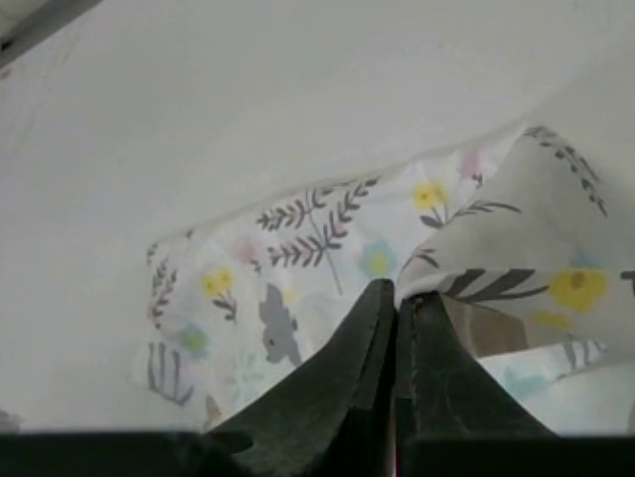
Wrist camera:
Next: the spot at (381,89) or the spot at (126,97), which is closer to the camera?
The spot at (381,89)
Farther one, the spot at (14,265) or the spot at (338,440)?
The spot at (14,265)
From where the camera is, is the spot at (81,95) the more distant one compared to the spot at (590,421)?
Yes
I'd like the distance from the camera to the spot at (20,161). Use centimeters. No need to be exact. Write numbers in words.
Eighty-five centimetres
